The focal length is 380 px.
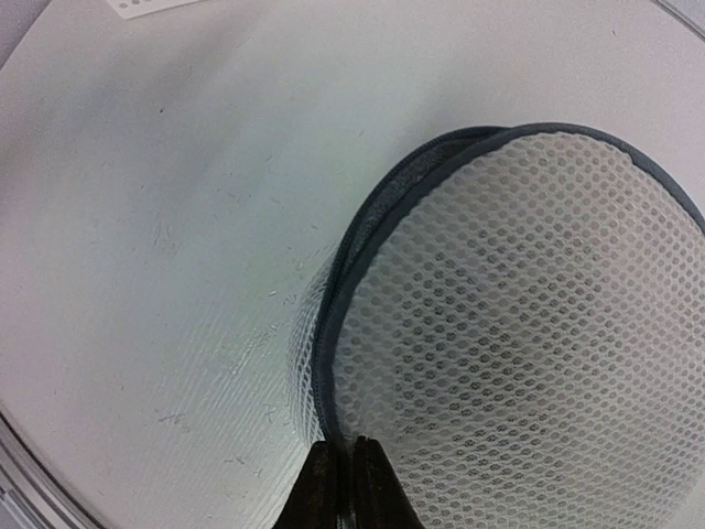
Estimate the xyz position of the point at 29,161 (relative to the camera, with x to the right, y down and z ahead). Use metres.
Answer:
(-0.313, -0.103, 0.275)

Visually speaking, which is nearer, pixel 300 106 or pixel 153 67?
pixel 300 106

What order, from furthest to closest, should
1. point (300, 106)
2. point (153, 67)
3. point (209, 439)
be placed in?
point (153, 67) > point (300, 106) > point (209, 439)

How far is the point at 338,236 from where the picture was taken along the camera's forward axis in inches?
9.22

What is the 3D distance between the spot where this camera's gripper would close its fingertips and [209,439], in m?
0.17

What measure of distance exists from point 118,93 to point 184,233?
0.526 feet

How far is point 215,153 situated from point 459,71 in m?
0.19

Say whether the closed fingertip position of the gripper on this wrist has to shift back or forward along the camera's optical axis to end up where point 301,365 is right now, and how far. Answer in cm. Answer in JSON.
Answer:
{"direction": "forward", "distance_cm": 13.3}

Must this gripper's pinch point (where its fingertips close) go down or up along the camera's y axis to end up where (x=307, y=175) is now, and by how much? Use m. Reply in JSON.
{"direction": "up", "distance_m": 0.110}

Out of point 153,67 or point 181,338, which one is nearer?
point 181,338

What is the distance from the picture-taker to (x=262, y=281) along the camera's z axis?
236mm

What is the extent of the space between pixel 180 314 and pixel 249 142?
12.7 centimetres

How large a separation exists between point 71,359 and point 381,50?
1.122 ft

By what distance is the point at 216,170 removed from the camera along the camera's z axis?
0.817 feet

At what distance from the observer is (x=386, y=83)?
0.25m

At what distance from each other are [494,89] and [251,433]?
11.39 inches

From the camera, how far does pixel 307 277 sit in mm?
233

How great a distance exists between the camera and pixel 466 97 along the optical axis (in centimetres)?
23.9

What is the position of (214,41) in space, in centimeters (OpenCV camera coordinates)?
(-11.0, -18.8, 26.7)

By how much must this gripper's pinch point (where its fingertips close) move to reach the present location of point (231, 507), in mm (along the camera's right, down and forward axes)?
(-79, 117, 124)

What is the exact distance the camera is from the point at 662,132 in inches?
8.73

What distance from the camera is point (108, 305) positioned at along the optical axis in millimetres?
245

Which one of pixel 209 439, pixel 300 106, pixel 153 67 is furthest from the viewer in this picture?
pixel 153 67

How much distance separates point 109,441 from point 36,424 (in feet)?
0.31

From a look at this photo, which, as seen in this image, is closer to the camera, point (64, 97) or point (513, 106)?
point (513, 106)

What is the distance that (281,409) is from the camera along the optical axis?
0.22m

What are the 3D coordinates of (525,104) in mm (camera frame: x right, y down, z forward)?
(131, -116, 235)
